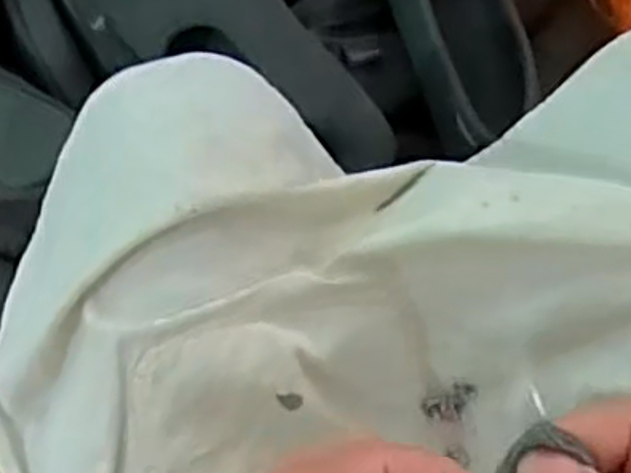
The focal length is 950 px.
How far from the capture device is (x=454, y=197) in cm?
39.9

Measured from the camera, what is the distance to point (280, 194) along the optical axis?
40.0cm

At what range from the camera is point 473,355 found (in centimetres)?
42.0

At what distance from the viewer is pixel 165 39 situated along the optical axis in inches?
24.79

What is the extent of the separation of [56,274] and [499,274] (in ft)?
0.604

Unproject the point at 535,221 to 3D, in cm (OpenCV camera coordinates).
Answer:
(9.0, -0.6, 38.0)

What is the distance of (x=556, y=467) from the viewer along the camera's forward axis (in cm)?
26.2

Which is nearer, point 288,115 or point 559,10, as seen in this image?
point 288,115

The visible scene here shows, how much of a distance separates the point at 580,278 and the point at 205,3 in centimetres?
34.5

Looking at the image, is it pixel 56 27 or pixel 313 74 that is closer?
pixel 313 74

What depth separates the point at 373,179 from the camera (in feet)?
1.394

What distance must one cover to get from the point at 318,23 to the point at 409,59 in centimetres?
6.9

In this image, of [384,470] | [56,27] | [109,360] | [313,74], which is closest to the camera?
[384,470]

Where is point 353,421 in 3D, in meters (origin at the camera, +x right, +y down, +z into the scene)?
(0.016, 0.076, 0.396)

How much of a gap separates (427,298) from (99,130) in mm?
159

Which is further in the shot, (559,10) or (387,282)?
(559,10)

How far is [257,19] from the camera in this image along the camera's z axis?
0.619 m

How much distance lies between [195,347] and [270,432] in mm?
45

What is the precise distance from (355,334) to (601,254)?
0.106 meters

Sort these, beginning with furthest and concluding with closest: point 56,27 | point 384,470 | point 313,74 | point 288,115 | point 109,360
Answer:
point 56,27, point 313,74, point 288,115, point 109,360, point 384,470

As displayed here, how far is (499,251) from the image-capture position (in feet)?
1.274

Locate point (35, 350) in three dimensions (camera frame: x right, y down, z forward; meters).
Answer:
(-0.112, 0.046, 0.403)

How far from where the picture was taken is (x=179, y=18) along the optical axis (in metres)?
0.626
